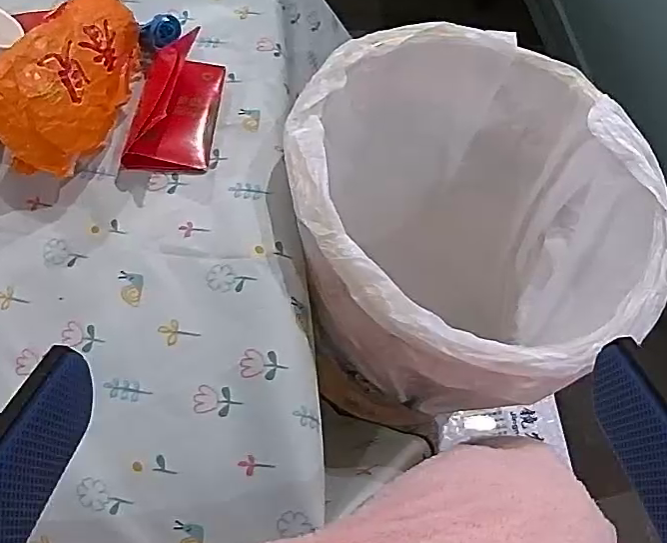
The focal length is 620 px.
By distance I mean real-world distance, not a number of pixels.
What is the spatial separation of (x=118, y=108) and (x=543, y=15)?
2.168ft

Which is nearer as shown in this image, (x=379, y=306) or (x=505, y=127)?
(x=379, y=306)

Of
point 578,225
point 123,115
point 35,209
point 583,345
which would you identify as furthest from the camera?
point 578,225

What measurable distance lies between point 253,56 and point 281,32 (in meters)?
0.040

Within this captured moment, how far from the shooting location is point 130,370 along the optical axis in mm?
306

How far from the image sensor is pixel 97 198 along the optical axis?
34.9 cm

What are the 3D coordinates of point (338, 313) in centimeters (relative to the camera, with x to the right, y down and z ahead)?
(0.3, 2.4, 35.8)

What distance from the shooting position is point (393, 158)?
19.70 inches

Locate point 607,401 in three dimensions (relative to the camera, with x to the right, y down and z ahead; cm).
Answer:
(5.1, 2.6, 10.8)

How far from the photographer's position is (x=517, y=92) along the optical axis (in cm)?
44.6

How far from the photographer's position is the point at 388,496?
0.885 ft

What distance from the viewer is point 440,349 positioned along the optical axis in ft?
0.979

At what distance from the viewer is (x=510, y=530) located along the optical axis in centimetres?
23.6

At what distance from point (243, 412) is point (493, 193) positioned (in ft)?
1.039

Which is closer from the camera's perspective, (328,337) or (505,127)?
(328,337)

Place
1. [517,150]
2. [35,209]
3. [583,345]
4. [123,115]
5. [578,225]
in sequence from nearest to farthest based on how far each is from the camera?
1. [583,345]
2. [35,209]
3. [123,115]
4. [578,225]
5. [517,150]

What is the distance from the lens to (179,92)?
385 millimetres

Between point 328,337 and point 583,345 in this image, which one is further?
point 328,337

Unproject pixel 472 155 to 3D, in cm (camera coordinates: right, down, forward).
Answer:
(11.8, -9.7, 51.1)

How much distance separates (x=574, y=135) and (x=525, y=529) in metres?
0.303

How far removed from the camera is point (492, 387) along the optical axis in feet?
1.055

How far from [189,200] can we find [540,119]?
27.4cm

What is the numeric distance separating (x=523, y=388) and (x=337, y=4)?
3.212 ft
